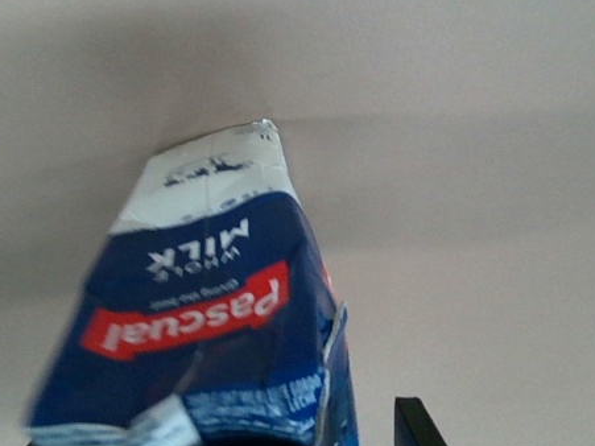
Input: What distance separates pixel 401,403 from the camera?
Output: 144 mm
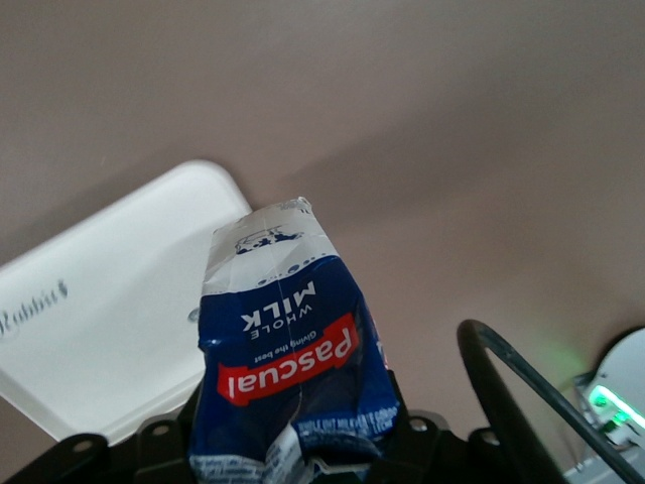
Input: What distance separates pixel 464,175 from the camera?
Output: 421 mm
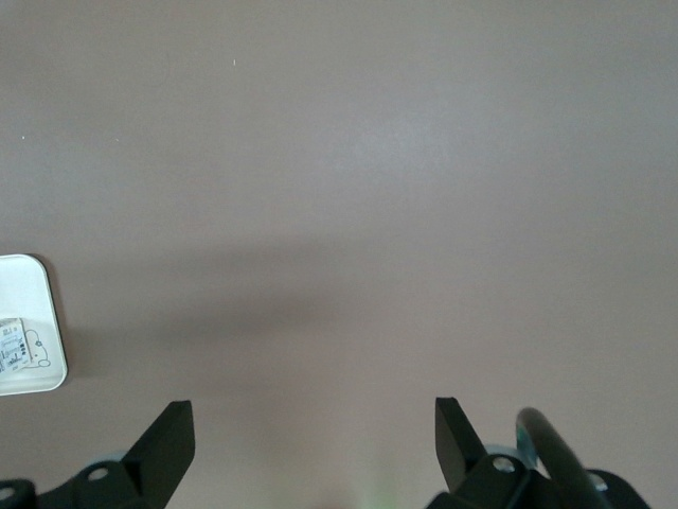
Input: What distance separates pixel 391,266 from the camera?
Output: 626 mm
